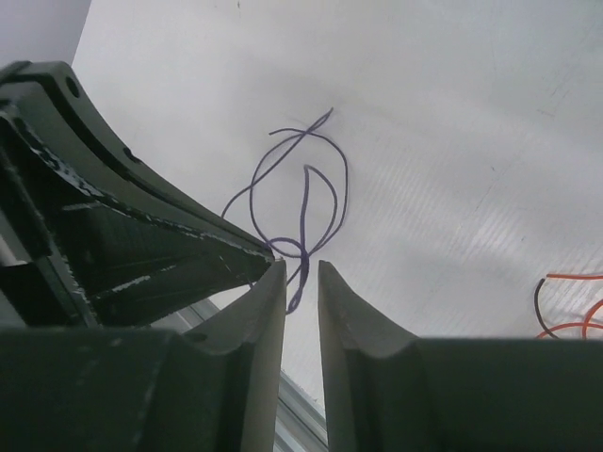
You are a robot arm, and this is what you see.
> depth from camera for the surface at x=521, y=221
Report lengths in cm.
22.9 cm
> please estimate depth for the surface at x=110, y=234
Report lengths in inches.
5.5 in
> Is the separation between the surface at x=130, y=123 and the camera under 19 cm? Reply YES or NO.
NO
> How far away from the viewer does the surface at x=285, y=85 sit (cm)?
33.0 cm
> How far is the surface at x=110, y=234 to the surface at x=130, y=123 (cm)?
37.0 cm
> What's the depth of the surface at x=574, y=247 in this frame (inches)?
8.5 in
